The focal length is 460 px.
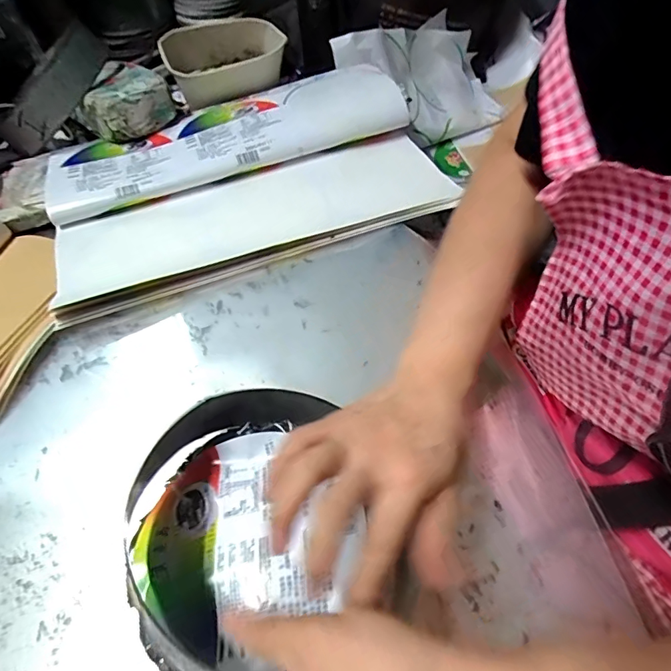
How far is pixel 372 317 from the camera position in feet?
1.48

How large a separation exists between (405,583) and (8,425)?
36.6 cm

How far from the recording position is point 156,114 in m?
0.62

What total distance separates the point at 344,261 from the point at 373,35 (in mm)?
455

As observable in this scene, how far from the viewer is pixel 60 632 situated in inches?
12.49

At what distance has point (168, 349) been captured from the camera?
0.46 m

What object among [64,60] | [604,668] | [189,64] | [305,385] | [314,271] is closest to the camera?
[604,668]

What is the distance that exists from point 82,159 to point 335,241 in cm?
37.3

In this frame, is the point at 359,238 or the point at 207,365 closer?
the point at 207,365

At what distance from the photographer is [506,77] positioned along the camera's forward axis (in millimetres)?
909

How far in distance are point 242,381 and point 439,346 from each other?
0.19 m

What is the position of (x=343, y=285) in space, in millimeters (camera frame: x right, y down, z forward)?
(9, -52, 479)

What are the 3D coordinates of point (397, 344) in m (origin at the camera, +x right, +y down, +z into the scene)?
(0.059, 0.008, 0.430)

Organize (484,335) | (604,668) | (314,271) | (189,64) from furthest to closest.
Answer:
(189,64)
(314,271)
(484,335)
(604,668)

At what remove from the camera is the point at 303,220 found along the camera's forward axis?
62.7 cm

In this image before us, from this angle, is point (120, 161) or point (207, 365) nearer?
point (207, 365)

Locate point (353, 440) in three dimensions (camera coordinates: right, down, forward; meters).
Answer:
(0.011, 0.064, 0.277)

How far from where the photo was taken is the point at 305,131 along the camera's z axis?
61.9 centimetres

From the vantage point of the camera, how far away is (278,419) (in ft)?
1.16

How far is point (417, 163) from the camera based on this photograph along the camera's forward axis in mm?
645

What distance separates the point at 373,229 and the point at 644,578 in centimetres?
39.9

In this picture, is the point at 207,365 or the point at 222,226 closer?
the point at 207,365

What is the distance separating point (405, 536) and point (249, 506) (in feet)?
0.37
